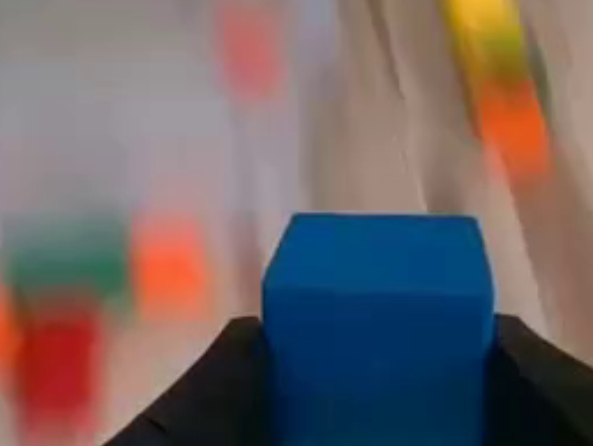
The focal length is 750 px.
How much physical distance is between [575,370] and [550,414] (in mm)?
12

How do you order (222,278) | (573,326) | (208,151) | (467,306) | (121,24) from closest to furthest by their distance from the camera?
(467,306)
(573,326)
(222,278)
(208,151)
(121,24)

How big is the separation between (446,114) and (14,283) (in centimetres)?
24.7

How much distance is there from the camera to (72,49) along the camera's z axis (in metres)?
0.463

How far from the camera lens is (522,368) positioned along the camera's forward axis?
8.6 cm

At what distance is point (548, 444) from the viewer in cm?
7.7

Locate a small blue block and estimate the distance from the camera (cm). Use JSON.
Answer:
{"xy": [377, 352], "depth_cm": 9.5}

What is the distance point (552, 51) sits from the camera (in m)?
0.424

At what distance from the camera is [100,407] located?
1.164 feet

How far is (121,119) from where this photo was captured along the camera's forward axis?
17.09 inches

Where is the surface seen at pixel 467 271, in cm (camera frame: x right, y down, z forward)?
(2.2, 0.6, 9.7)

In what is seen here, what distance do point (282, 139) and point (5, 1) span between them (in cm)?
22.0

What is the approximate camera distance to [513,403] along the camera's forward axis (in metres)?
0.086

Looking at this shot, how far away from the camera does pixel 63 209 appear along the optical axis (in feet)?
1.344

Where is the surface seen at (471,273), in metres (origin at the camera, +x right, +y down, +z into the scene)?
(0.023, 0.007, 0.097)

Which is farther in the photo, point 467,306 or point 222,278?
point 222,278

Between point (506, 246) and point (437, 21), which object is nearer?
point (506, 246)

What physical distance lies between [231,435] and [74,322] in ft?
1.063
